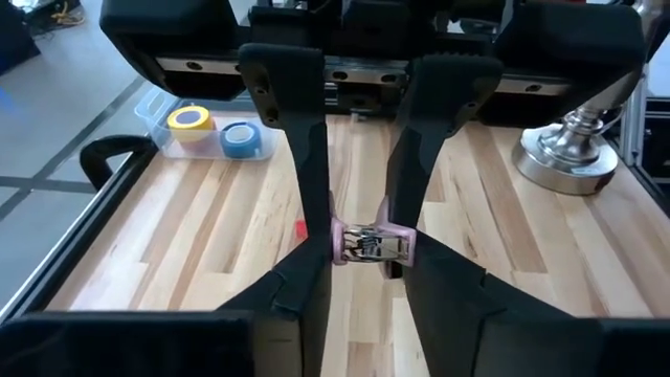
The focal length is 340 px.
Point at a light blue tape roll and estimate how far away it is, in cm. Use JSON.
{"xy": [241, 134], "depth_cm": 51.9}
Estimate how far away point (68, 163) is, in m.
1.851
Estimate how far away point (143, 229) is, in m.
0.427
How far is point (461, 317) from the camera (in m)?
0.066
